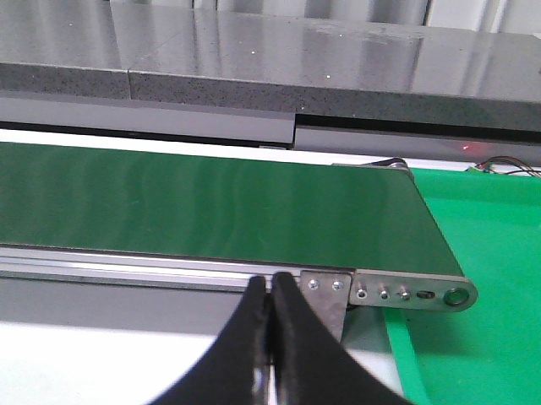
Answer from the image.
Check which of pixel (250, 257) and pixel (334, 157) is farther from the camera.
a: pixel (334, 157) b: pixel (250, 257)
a
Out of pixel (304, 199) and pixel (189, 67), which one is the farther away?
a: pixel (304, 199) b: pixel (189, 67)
b
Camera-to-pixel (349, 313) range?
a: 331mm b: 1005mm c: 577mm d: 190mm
a
